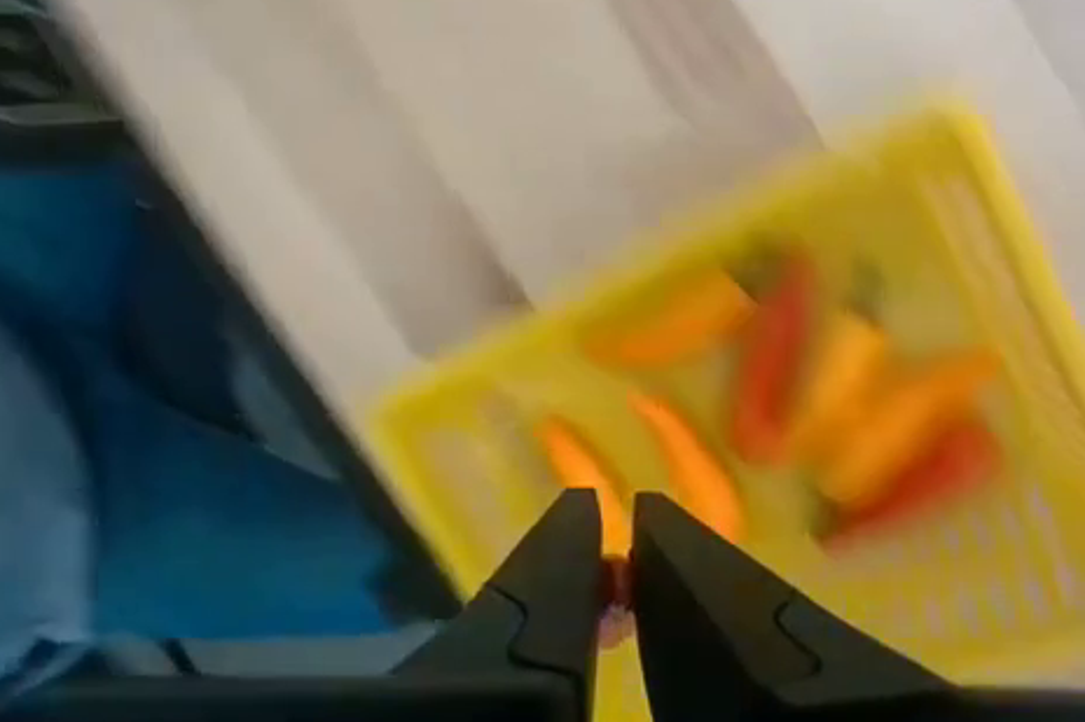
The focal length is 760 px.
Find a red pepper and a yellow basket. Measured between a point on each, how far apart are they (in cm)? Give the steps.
Red pepper: at (777, 325), depth ~ 20.2 cm
Yellow basket: at (1044, 580), depth ~ 19.2 cm
Difference in the image plane ~ 9.3 cm
Depth difference = 20.2 - 19.2 = 1.0 cm
Distance = sqrt(difference in the image plane**2 + depth difference**2) = sqrt(9.3**2 + 1.0**2) = 9.4 cm
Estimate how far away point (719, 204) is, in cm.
20.4
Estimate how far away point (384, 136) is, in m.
0.24
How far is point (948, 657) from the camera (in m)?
0.20
